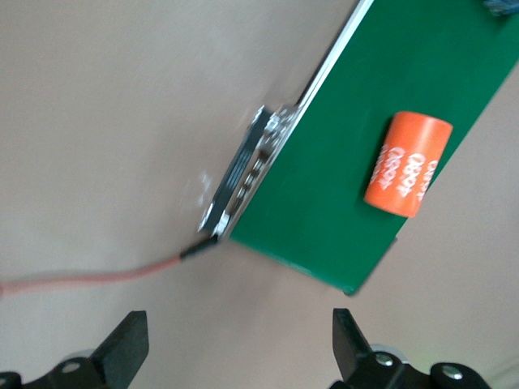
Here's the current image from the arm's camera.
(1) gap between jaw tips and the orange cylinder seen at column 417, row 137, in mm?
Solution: 199
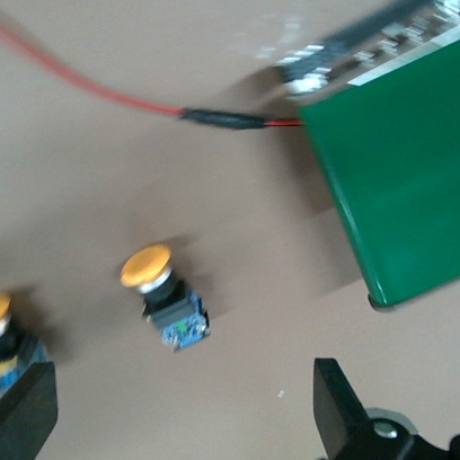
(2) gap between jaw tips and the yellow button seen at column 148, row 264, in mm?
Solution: 155
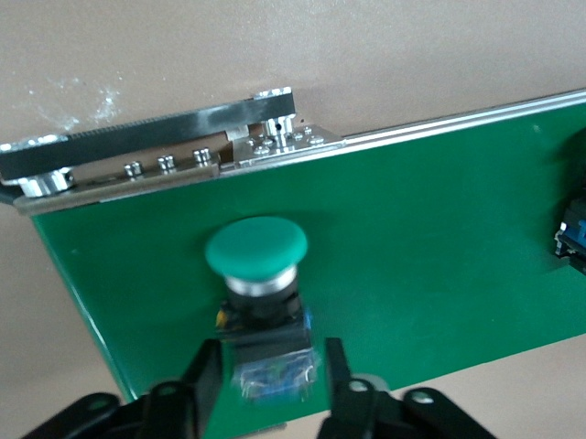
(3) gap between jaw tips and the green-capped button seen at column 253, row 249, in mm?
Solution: 55
